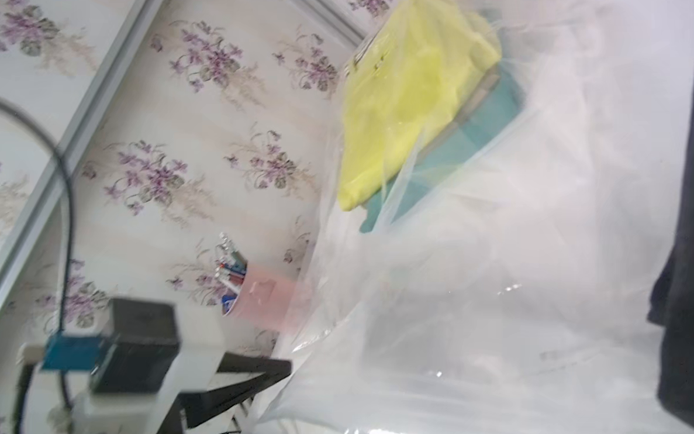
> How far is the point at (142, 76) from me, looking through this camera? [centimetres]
About 76.9 cm.
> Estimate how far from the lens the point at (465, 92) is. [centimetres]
About 40.2 cm.
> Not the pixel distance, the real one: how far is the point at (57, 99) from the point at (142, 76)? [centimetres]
About 12.0 cm.
